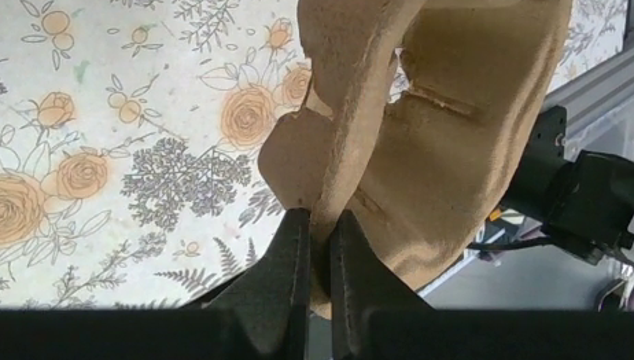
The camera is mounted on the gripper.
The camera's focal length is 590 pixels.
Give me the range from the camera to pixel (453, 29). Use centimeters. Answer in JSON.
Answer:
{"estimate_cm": 18.1}
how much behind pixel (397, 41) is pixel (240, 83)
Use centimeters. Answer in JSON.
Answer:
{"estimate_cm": 25.0}
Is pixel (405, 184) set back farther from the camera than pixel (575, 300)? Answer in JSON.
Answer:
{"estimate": false}
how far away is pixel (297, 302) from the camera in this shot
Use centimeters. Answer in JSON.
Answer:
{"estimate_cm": 8.7}
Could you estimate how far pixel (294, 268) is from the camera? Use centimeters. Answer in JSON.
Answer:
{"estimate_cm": 10.2}
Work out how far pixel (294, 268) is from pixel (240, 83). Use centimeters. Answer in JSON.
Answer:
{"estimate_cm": 27.7}
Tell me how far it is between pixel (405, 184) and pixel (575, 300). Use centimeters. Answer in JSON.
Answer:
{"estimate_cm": 71.9}
